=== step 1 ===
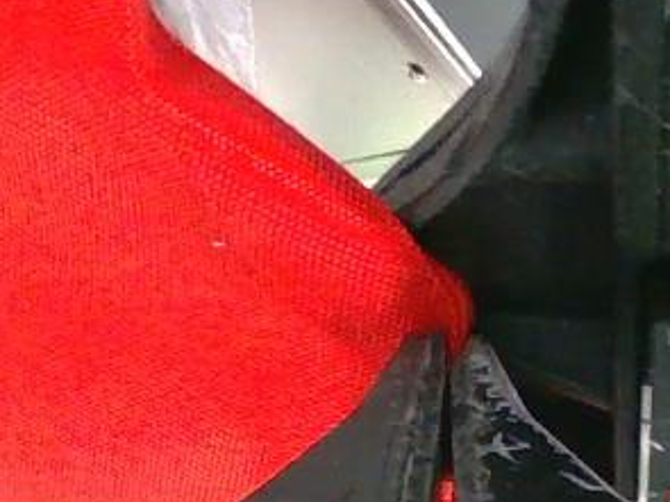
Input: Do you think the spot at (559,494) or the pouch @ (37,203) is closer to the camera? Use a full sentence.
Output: When the spot at (559,494) and the pouch @ (37,203) are compared by distance to the camera, the closer is the spot at (559,494).
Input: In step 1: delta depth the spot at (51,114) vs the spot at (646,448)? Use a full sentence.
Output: Along the depth axis, the spot at (51,114) lies beyond the spot at (646,448) by 1.7 inches.
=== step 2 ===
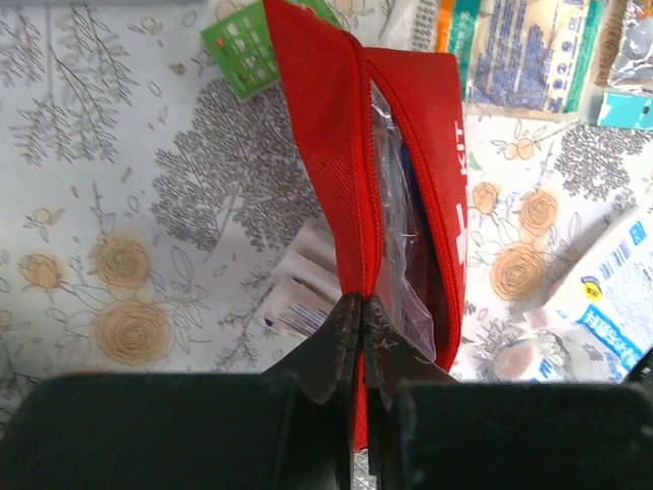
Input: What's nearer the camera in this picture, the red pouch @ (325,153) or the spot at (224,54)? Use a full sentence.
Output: From the camera's viewpoint, the closer of the red pouch @ (325,153) and the spot at (224,54) is the red pouch @ (325,153).
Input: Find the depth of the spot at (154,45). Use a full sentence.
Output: In camera coordinates, the spot at (154,45) has a depth of 8.9 inches.
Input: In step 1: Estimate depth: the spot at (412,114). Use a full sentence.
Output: Looking through the camera, the spot at (412,114) is about 9.7 inches away.
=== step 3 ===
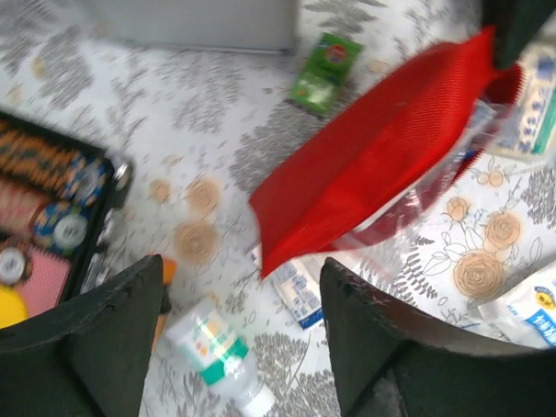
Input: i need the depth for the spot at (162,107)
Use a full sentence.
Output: The estimated depth of the spot at (162,107) from the camera is 13.5 inches.
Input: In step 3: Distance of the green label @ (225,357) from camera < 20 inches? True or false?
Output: true
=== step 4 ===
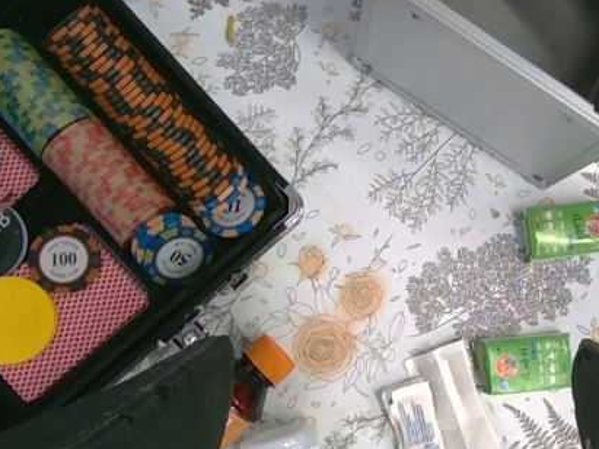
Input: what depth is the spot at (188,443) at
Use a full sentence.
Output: From the lens, the spot at (188,443) is about 4.9 inches away.
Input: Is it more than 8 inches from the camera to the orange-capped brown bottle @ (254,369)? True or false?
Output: true
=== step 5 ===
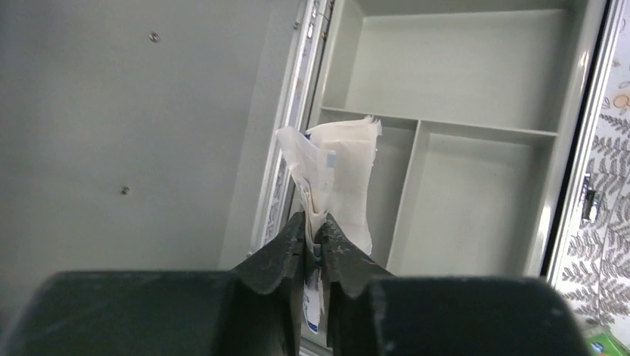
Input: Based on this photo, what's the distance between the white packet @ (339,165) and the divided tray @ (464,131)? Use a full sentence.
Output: The straight-line distance between the white packet @ (339,165) and the divided tray @ (464,131) is 4.1 inches.
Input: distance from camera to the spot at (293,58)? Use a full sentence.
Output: In camera coordinates, the spot at (293,58) has a depth of 8.8 inches.
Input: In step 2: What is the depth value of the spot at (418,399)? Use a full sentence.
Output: The z-distance from the camera to the spot at (418,399) is 1.3 inches.
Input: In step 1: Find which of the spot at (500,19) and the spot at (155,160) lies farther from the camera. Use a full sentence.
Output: Measured from the camera, the farther of the spot at (500,19) and the spot at (155,160) is the spot at (500,19).
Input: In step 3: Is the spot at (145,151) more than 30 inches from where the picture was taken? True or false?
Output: false
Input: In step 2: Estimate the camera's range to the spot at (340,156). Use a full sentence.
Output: The distance between the lens and the spot at (340,156) is 5.6 inches.
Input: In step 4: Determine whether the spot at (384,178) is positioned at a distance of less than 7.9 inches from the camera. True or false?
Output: false
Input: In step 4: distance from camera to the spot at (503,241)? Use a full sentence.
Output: The range from the camera to the spot at (503,241) is 16.1 inches.
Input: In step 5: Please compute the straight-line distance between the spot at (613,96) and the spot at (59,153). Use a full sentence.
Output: The direct distance between the spot at (613,96) and the spot at (59,153) works out to 13.7 inches.
